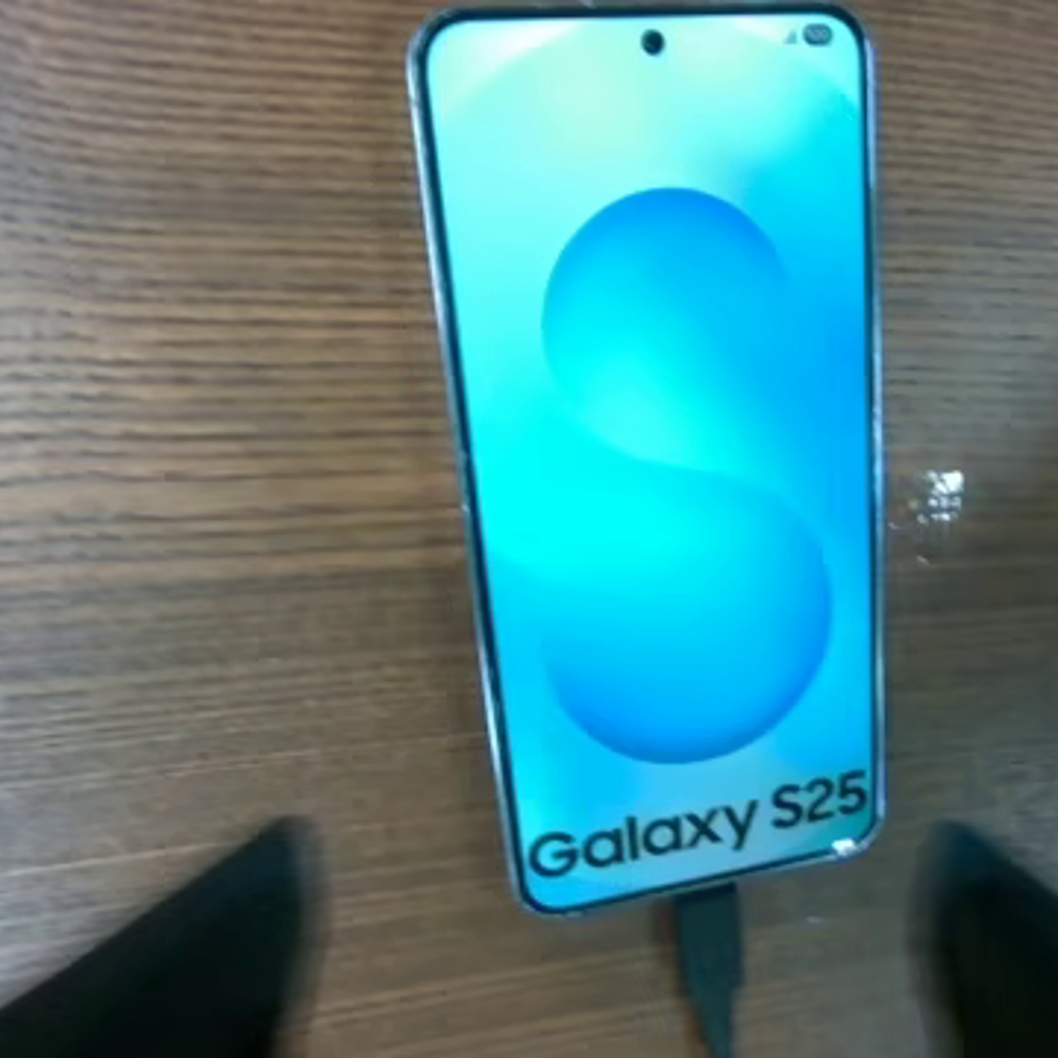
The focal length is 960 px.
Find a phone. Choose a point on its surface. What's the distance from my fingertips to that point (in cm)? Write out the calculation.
Where the fingertips would meet: pixel (626, 869), depth ≈ 9.5 cm
Phone: pixel (650, 136), depth ≈ 14.2 cm
Forward = object depth − fingertip depth = 14.2 − 9.5 = 4.7 cm
Right of the fingertips ≈ 0.3 cm
Down from the fingertips ≈ -9.3 cm
Distance = √(forward² + right² + down²) = √(4.7² + 0.3² + (-9.3)²) = 10.4 cm
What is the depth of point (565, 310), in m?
0.14
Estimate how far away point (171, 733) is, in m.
0.15
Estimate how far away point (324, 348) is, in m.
0.14
